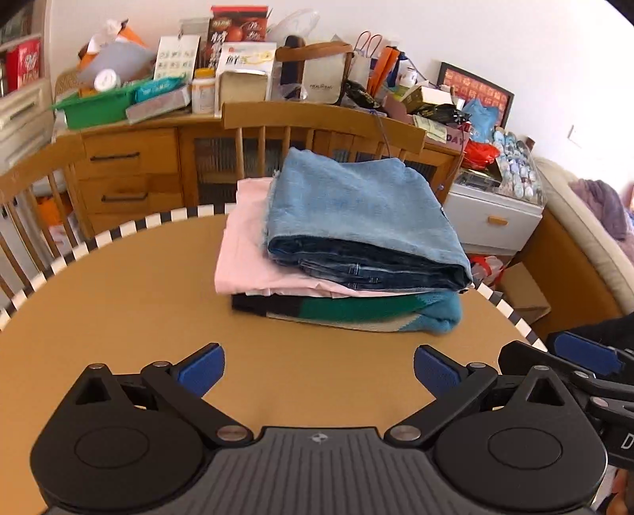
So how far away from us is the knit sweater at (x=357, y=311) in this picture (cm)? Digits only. 33.8
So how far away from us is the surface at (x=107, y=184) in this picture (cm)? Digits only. 74.4
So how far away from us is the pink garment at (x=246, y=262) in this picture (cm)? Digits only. 33.4
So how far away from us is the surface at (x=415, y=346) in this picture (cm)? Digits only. 36.1
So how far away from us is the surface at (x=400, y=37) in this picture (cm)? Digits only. 85.7
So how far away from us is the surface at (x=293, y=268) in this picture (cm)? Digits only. 32.6
